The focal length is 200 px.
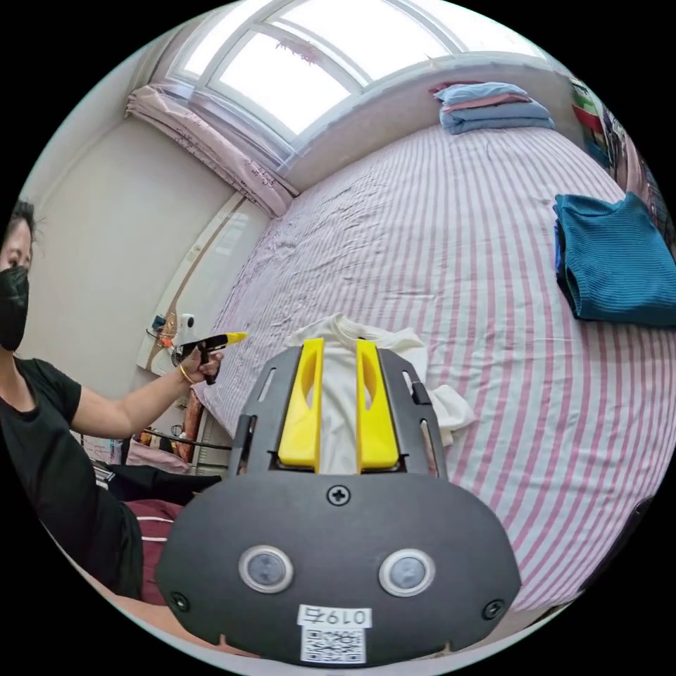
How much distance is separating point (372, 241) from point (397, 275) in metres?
0.199

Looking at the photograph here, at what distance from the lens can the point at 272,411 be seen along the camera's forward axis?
72 mm

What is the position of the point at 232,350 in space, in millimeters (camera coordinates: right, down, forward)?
(-621, 44, 1043)

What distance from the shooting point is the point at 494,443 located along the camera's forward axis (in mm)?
212

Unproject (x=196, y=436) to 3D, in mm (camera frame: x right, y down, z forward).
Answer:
(-1028, 675, 1097)

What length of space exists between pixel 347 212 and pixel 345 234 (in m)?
0.179

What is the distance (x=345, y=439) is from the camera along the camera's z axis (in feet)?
1.249

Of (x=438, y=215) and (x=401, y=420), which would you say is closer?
(x=401, y=420)

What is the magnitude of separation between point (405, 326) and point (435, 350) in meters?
0.088

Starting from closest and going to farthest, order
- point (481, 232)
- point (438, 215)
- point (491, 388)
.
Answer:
point (491, 388) → point (481, 232) → point (438, 215)

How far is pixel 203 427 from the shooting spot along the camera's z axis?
113.4 cm

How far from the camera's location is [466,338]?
303 millimetres

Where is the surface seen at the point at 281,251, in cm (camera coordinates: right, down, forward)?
(-37.3, -58.9, 115.9)

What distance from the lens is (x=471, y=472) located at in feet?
0.708

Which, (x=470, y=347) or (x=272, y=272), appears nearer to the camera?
(x=470, y=347)

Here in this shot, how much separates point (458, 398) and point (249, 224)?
2.089 m

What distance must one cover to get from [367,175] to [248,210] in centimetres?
133.0

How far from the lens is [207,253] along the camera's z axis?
1.367 meters

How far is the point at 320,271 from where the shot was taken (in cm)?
73.2

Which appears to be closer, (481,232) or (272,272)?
(481,232)

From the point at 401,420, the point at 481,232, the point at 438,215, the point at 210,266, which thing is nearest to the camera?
the point at 401,420

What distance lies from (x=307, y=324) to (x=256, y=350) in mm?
329

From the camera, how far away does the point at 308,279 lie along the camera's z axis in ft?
2.513
